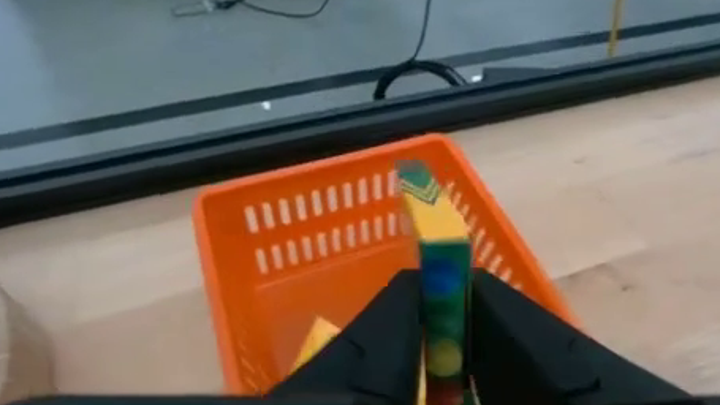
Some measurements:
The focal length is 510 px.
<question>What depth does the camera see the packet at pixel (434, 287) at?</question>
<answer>That's 9.2 centimeters.</answer>
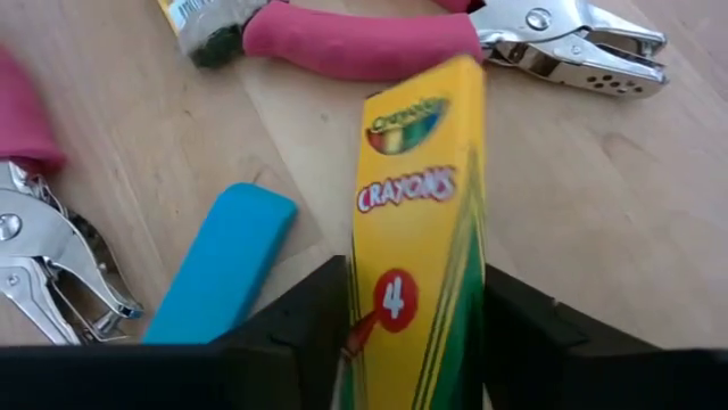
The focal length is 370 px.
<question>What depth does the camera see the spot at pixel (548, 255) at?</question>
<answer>That's 10.8 centimeters.</answer>
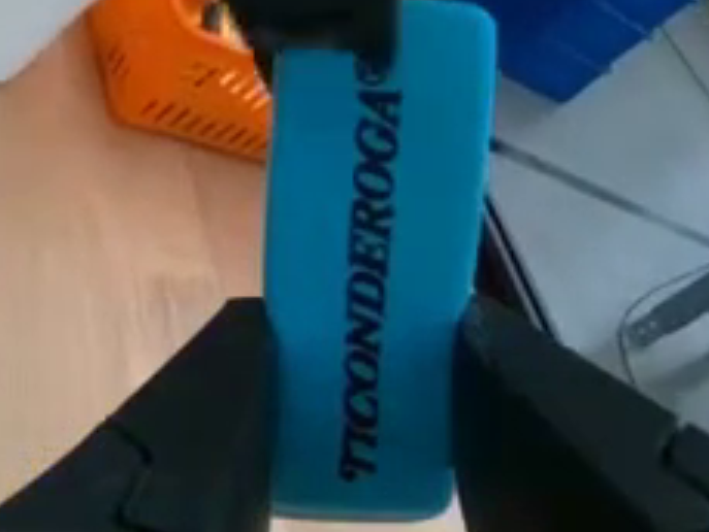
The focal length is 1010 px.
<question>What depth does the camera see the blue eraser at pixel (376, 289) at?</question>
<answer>That's 9.8 centimeters.</answer>
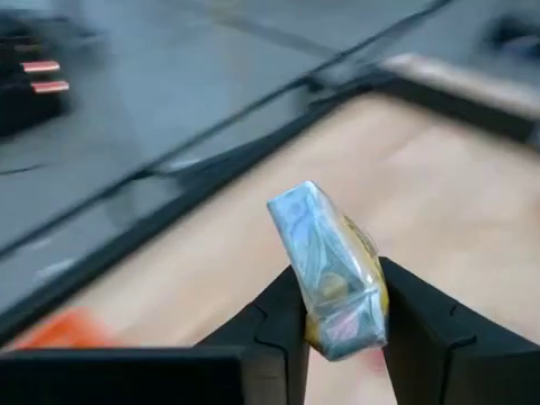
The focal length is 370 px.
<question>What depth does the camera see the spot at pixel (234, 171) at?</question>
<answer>That's 45.8 centimeters.</answer>
